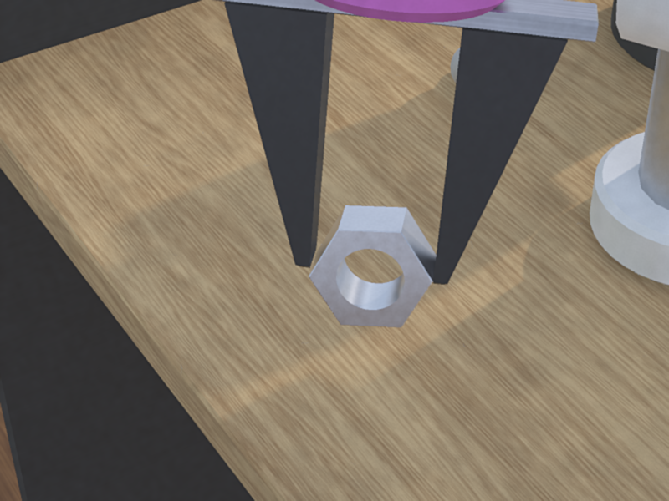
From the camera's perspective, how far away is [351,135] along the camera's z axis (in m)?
0.939

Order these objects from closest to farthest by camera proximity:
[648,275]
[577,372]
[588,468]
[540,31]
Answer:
1. [540,31]
2. [588,468]
3. [577,372]
4. [648,275]

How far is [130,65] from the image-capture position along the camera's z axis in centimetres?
100.5

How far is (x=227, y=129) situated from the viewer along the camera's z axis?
94.5 centimetres

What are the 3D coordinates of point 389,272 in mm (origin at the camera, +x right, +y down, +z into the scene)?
(32, 13, 835)

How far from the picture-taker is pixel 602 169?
851 millimetres

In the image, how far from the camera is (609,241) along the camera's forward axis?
32.89 inches

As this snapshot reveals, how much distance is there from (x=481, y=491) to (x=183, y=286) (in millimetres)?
219

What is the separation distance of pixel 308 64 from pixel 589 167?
21.17 inches

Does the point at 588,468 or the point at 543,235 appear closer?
the point at 588,468

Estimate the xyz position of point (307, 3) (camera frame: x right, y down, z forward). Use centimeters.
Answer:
(-0.7, -6.7, 39.3)

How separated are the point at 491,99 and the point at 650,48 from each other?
617mm

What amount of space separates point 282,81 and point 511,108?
0.210 feet

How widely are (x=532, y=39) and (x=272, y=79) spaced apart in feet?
0.238

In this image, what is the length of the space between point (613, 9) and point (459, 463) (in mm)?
430

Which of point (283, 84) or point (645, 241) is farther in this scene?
point (645, 241)

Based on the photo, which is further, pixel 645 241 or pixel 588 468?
pixel 645 241

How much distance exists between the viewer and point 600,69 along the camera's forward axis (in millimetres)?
997

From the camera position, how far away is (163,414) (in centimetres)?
130.4

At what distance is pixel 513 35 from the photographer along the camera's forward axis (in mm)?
388

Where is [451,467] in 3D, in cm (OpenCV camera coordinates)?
(5.8, 10.8, 72.1)

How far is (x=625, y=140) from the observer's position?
2.863 ft

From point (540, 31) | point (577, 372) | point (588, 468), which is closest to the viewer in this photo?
point (540, 31)
